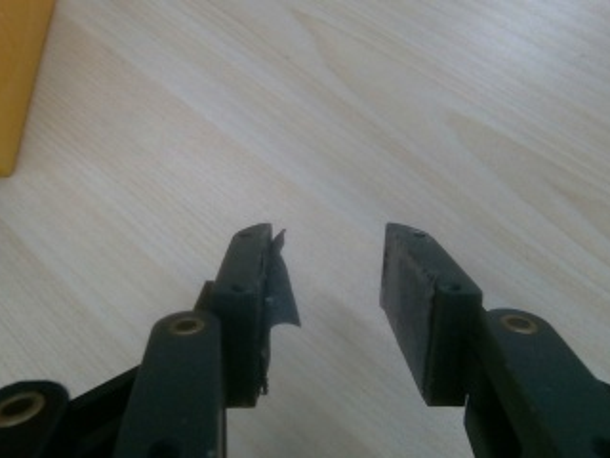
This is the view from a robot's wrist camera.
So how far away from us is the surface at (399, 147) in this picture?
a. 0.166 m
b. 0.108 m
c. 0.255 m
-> a
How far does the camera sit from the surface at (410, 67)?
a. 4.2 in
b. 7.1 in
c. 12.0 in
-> b
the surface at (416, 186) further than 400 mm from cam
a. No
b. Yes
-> a
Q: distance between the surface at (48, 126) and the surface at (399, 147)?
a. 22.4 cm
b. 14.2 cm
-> b
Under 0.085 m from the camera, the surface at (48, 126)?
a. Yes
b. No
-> b
